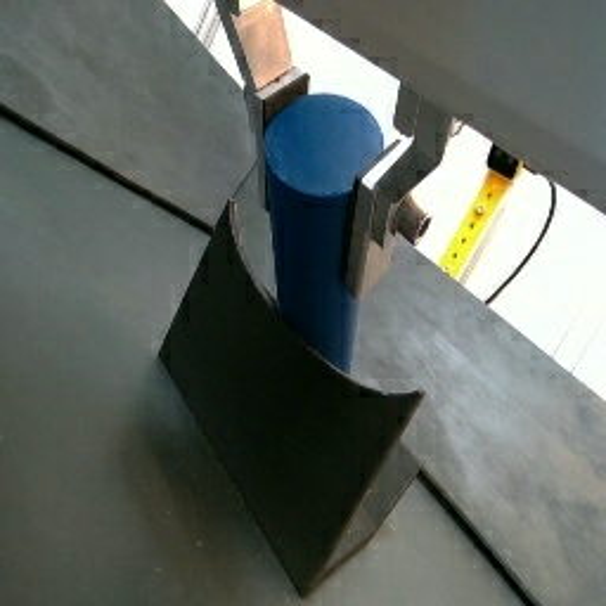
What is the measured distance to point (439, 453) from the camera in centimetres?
34.3

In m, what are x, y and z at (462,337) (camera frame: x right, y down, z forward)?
(0.190, 0.027, 0.419)

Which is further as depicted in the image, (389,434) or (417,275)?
(417,275)

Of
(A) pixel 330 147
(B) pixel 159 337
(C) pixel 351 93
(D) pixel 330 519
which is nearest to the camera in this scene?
(A) pixel 330 147

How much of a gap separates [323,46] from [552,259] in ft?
1.697

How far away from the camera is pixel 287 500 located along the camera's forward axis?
15.1 cm

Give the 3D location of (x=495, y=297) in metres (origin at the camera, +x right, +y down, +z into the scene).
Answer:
(0.290, -0.009, 0.535)

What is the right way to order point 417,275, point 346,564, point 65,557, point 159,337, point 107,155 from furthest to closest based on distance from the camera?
point 417,275 > point 107,155 > point 159,337 > point 346,564 > point 65,557

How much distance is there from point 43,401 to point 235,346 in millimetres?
77

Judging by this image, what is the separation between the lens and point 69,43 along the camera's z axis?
364 millimetres

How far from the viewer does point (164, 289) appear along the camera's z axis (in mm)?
275

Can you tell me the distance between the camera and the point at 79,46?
0.371 metres

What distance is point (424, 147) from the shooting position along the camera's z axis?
9.7 cm

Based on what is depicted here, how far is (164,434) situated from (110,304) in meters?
0.081

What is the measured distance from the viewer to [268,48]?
0.123 metres

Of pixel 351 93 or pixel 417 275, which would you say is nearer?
pixel 417 275

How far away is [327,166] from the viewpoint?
0.378ft

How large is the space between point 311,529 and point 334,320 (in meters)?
0.062

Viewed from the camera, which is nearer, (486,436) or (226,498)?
(226,498)

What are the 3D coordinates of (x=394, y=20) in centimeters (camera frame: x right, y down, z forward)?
(1.9, -4.2, 7.2)

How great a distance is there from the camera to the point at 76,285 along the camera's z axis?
200 millimetres

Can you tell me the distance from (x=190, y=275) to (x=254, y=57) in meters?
0.236
